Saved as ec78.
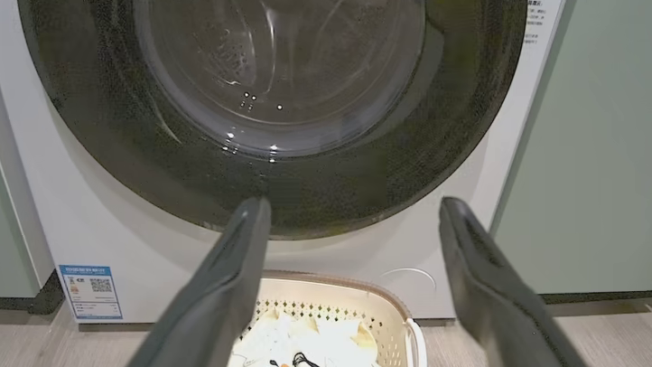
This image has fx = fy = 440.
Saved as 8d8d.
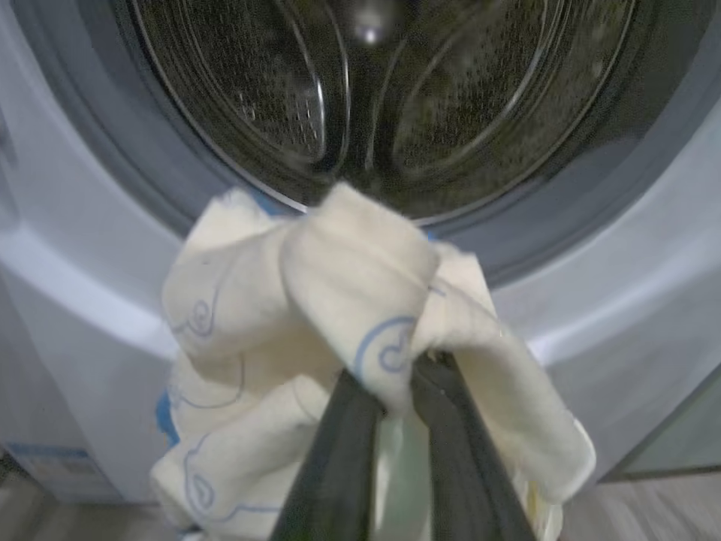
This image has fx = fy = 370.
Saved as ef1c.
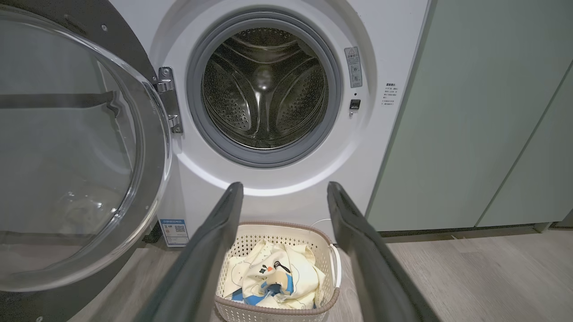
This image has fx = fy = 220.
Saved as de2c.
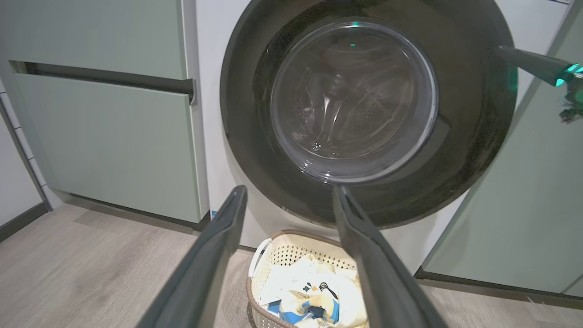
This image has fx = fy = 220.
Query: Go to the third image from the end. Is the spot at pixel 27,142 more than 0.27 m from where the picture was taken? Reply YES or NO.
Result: NO
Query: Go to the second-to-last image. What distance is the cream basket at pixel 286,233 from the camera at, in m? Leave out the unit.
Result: 0.612
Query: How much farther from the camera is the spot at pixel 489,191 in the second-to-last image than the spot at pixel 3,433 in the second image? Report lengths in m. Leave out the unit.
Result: 0.334
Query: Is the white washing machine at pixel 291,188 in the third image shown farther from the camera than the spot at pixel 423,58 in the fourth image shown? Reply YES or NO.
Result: YES
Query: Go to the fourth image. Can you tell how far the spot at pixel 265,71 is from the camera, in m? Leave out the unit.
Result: 0.421
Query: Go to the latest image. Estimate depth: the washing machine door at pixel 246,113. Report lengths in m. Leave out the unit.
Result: 0.449
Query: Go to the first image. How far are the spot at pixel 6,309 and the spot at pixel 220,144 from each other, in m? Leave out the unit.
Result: 0.481
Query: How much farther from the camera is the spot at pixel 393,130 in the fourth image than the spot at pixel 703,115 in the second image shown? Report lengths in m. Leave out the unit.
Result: 0.281
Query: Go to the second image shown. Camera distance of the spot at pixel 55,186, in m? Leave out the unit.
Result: 0.198
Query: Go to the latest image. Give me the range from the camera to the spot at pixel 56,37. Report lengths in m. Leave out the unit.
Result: 0.470
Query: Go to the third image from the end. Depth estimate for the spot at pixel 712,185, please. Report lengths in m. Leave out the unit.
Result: 0.188
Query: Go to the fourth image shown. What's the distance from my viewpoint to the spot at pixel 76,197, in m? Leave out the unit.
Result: 0.851
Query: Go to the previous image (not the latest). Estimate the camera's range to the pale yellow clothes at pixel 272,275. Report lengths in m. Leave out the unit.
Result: 0.477
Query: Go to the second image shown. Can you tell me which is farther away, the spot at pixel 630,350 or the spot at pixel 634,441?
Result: spot at pixel 634,441
